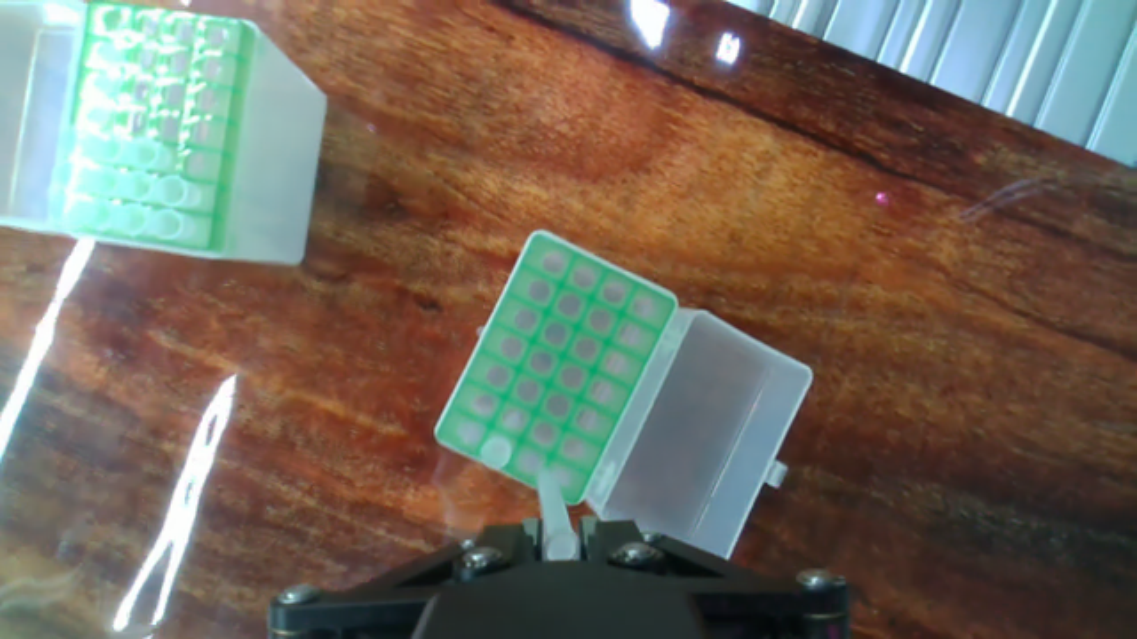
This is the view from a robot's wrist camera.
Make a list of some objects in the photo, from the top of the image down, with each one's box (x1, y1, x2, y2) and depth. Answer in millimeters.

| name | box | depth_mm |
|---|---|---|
| green pipette tip box | [0, 0, 327, 263] | 413 |
| green pipette tip box | [437, 233, 677, 504] | 420 |

